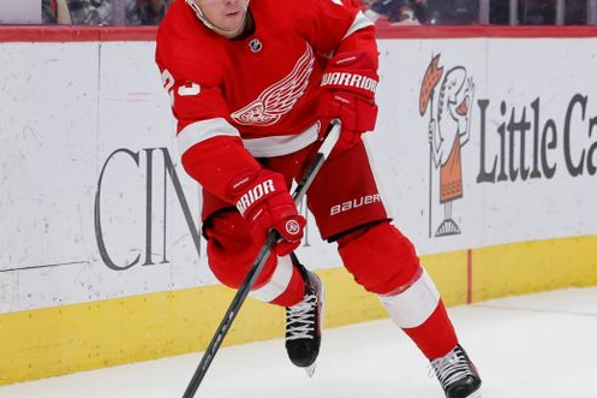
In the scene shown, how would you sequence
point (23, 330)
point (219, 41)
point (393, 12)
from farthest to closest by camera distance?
point (393, 12) > point (23, 330) > point (219, 41)

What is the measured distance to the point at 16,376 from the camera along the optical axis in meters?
8.42

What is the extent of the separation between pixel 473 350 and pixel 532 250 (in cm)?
227

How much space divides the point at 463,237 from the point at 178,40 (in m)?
4.17

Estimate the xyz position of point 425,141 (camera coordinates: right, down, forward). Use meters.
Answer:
(0.42, -0.19, 10.82)

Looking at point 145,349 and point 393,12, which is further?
point 393,12

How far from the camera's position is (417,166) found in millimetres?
10762

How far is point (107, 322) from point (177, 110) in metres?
1.95

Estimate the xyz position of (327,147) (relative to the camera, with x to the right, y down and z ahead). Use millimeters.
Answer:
(64, -115, 7331)

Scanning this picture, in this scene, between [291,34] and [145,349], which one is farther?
[145,349]

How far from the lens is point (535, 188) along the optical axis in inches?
459

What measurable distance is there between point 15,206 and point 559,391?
1460 millimetres

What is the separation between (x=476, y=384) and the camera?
24.6 feet

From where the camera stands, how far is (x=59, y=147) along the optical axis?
28.2ft

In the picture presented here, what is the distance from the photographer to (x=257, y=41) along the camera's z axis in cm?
725

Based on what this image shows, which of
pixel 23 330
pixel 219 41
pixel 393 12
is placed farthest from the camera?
pixel 393 12

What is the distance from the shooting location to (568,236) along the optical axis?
11859 millimetres

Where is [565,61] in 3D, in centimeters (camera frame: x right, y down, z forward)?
(96, -49, 1181)

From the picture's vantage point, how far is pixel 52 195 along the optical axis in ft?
28.1

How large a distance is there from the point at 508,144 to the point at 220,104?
178 inches

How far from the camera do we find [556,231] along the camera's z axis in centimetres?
1179

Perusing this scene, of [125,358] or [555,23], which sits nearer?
[125,358]

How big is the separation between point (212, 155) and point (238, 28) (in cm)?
34
